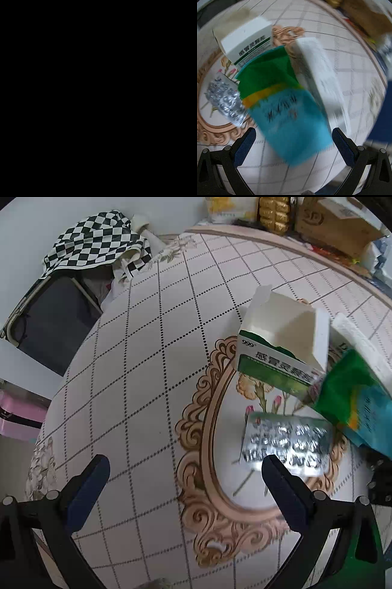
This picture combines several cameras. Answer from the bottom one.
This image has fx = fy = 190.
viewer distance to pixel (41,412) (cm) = 82
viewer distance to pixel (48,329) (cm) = 63
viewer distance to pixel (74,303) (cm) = 66
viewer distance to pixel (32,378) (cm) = 72
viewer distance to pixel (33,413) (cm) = 75
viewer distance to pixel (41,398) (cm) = 81
